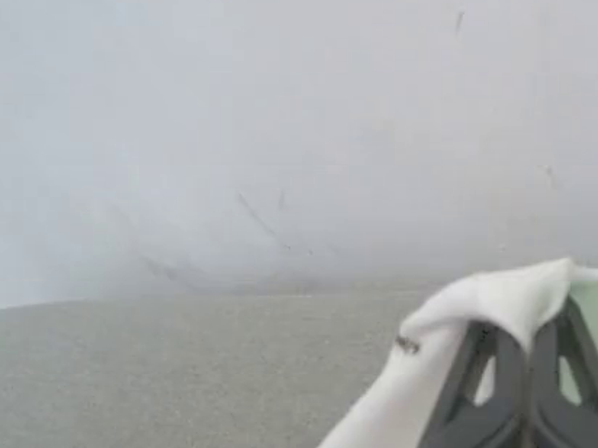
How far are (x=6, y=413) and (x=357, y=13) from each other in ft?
1.114

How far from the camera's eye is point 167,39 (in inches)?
20.91

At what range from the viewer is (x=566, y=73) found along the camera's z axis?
406 mm

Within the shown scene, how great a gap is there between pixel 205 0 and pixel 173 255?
0.300 meters

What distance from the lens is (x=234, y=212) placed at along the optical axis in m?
0.645

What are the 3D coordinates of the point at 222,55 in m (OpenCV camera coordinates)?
(-0.049, -0.113, 0.519)

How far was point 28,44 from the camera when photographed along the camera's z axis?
1.949ft

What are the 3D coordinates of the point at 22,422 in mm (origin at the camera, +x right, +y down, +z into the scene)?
(-165, 124, 512)

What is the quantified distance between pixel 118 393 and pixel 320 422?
156mm

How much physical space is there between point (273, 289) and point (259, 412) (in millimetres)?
291

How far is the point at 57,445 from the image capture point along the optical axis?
476mm

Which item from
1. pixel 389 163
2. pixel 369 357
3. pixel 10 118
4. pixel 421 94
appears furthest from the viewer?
pixel 10 118

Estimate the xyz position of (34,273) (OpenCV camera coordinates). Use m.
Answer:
(-0.267, 0.052, 0.865)

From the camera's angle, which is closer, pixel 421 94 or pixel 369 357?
pixel 369 357

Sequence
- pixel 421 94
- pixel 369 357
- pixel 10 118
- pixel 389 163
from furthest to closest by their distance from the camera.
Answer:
pixel 10 118 > pixel 389 163 > pixel 421 94 > pixel 369 357

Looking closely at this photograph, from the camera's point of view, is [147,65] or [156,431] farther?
[147,65]

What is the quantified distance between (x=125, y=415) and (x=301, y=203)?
208mm

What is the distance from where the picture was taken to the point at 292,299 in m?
0.500

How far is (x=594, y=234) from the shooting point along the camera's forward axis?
0.488 m

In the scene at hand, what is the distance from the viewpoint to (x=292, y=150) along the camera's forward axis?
0.560 meters

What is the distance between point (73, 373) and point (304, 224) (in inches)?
7.68

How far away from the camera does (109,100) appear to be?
604mm
